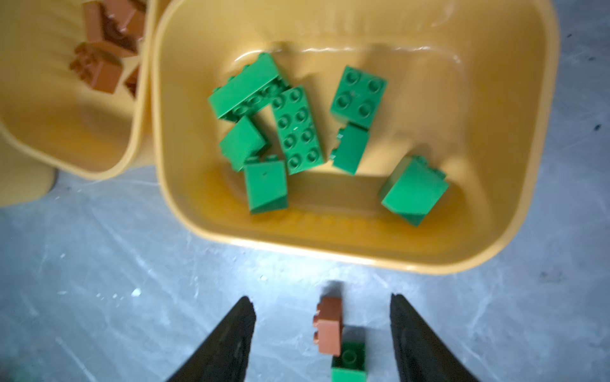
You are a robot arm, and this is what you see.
Q1. Move the end effector until it points at the square green brick near (361,89) — how far in each direction, sideways and vertical?
A1. right by 3.2 centimetres and up by 7.5 centimetres

Q2. I need to know whether the yellow tub near (464,57) is less than 40 centimetres from the hand's fingertips.
A2. yes

Q3. I need to point straight at the orange-brown brick near (329,314). How much left/right, how much up/down?
A3. right by 1.2 centimetres and down by 9.8 centimetres

